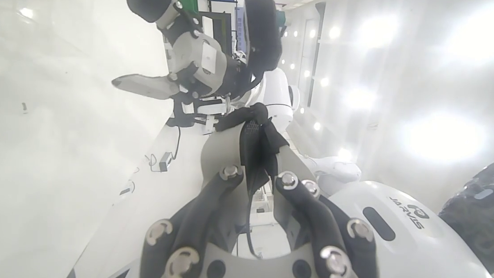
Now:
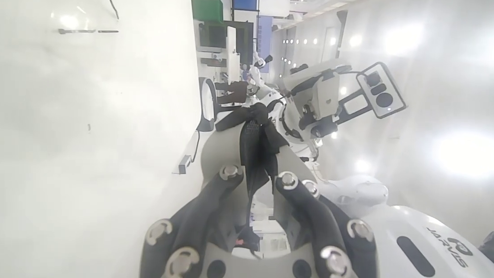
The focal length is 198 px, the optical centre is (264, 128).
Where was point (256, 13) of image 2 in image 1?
[234, 4]
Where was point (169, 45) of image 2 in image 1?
[128, 27]
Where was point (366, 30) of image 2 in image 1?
[344, 22]
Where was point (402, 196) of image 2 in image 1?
[382, 181]
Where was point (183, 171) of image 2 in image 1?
[164, 169]
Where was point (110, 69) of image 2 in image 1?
[50, 45]
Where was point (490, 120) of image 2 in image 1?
[457, 106]
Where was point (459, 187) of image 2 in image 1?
[432, 169]
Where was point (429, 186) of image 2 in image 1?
[405, 169]
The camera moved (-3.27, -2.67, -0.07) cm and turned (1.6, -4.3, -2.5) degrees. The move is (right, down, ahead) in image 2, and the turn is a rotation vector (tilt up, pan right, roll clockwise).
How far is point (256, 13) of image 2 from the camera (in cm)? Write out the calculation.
Same point in image 1: (234, 4)
Lens distortion: small
Corrected for the turn = (234, 4) rotated by (-1.6, 4.3, 2.5) degrees = (255, 12)
Shift in x = 255 - 256 = -1 px, too small to triangulate
Depth by eye ≈ 586.7 cm
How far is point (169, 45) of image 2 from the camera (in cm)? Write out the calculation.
Same point in image 1: (128, 27)
Lens distortion: small
Corrected for the turn = (128, 27) rotated by (-1.6, 4.3, 2.5) degrees = (155, 33)
Shift in x = 155 - 169 = -14 px
Pixels from centre = 155 - 264 = -109 px
Depth = (focal length · move right - pixels from centre · move ahead) / shift = (198 · (-3.27) - (-109) · (-0.07)) / (-14) = (-647.46 - 7.63) / (-14) = -655.09 / (-14) = 46.8 cm
